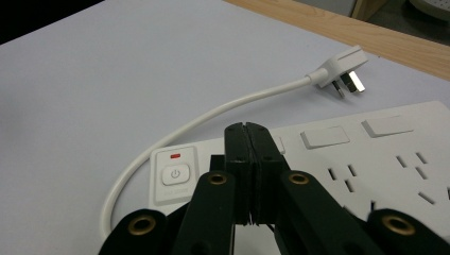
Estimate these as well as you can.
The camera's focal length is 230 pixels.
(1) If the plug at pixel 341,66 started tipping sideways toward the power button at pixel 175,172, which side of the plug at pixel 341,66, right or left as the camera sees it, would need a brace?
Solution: left
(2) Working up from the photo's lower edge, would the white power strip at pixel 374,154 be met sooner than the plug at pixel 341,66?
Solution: yes
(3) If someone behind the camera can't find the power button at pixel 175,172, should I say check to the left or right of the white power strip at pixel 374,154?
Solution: left
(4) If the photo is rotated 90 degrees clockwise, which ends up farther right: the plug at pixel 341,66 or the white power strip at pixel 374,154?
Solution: the plug
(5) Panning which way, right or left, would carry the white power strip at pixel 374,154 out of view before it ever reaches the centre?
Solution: left
